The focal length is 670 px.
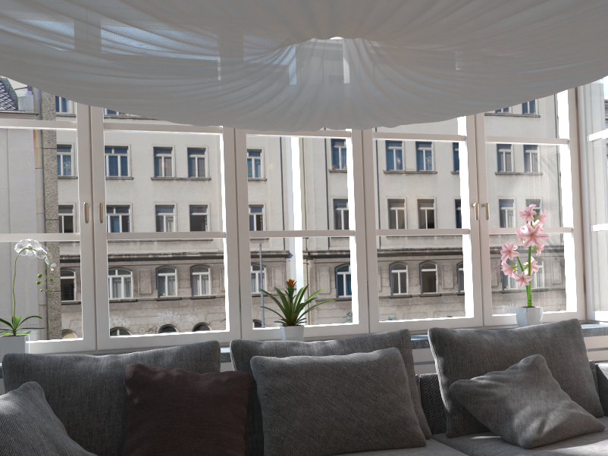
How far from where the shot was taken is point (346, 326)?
11.5 feet

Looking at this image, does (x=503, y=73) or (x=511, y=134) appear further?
(x=511, y=134)

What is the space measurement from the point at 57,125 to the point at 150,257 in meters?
56.0

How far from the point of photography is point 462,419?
284cm

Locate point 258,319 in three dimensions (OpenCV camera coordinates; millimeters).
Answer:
(-3870, 7736, 56561)

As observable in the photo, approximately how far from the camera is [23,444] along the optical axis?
2.13 m

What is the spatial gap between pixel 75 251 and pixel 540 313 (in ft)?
190

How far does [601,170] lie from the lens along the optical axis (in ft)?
95.1

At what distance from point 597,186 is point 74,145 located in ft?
144

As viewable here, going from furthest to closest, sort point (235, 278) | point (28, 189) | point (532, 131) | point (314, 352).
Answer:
point (28, 189) > point (532, 131) > point (235, 278) > point (314, 352)

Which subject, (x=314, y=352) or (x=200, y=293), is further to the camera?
(x=200, y=293)

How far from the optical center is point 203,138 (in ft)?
191

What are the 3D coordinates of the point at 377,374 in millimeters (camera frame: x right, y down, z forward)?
(303, 602, 2711)

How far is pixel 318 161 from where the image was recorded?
54976 millimetres

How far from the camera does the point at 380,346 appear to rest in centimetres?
292

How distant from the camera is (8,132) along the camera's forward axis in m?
56.9

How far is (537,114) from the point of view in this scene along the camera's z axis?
5108 centimetres

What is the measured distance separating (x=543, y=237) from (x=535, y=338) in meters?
0.67

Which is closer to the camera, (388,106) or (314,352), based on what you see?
(388,106)

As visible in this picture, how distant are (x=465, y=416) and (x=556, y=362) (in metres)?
0.55

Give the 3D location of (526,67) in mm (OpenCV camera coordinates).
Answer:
(355, -255, 1071)

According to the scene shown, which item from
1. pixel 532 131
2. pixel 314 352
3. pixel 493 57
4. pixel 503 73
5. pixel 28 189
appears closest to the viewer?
pixel 493 57

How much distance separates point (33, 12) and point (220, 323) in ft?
187
